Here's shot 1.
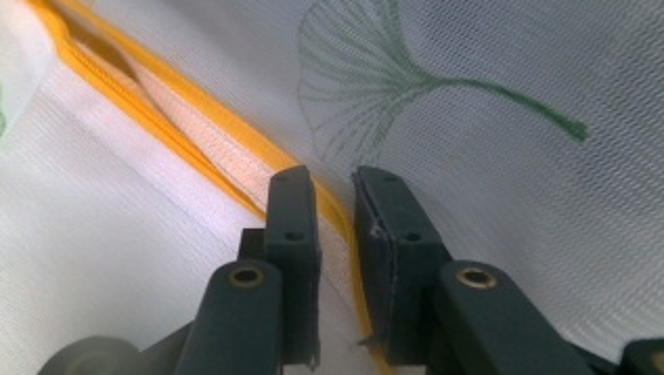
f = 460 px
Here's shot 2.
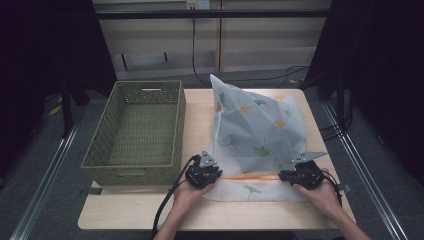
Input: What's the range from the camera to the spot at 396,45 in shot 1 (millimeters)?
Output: 120mm
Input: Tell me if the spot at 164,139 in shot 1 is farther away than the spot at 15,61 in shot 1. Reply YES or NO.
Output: NO
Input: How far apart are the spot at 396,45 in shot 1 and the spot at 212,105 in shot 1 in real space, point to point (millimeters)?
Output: 56mm
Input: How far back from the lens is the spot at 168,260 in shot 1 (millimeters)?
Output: 134mm
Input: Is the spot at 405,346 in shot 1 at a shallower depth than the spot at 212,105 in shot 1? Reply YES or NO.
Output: YES
